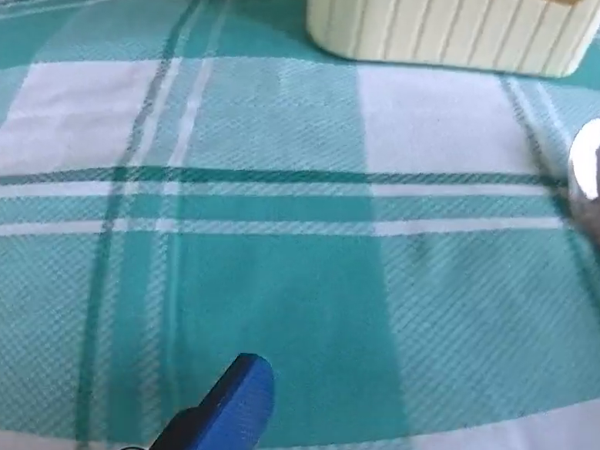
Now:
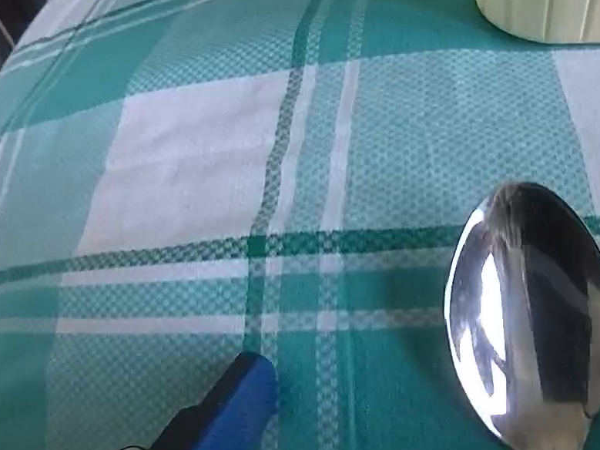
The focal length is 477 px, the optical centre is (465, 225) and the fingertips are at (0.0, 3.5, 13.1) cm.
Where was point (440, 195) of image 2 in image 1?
[256, 149]
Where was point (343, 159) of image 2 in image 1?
[191, 122]
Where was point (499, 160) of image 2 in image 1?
[304, 131]
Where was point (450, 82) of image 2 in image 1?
[277, 79]
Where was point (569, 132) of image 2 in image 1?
[358, 117]
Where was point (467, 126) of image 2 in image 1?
[285, 108]
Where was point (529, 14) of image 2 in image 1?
[342, 35]
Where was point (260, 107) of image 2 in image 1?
[135, 83]
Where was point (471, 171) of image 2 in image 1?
[283, 136]
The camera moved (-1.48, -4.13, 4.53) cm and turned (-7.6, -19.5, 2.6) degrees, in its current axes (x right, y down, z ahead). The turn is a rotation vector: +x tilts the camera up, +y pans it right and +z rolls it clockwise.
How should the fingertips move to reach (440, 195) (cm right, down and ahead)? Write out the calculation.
Same point in image 1: (256, 149)
Lens distortion: large, but it has little effect on this depth
With the camera's turn undone = (256, 149) rotated by (7.6, 19.5, -2.6) degrees = (423, 97)
Shift in y = 97 - 195 = -98 px
Pixels from centre = 97 - 225 = -128 px
Depth = (focal length * move down - pixels from centre * move ahead) / shift = (477 * (-4.13) - (-128) * 4.53) / (-98) = (-1970.01 - (-579.84)) / (-98) = -1390.17 / (-98) = 14.2 cm
Right of the camera = (x - centre x) * depth / focal length = (440 - 465) * 14.2 / 477 = -0.7 cm
Down from the camera = (y - centre y) * depth / focal length = (195 - 225) * 14.2 / 477 = -0.9 cm
Offset = (right, down, depth) - fingertips = (-0.7, -0.9, 14.2) - (0.0, 3.5, 13.1) = (-0.7, -4.4, 1.1) cm
Between the fingers? no
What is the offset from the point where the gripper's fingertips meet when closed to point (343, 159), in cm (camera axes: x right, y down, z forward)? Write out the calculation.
Same point in image 1: (191, 122)
Lens distortion: too large to triangulate
Estimated depth ~ 14.4 cm
Right of the camera = (x - centre x) * depth / focal length = (343 - 465) * 14.4 / 477 = -3.7 cm
Down from the camera = (y - centre y) * depth / focal length = (159 - 225) * 14.4 / 477 = -2.0 cm
Offset = (right, down, depth) - fingertips = (-3.7, -2.0, 14.4) - (0.0, 3.5, 13.1) = (-3.7, -5.5, 1.3) cm
Between the fingers? no
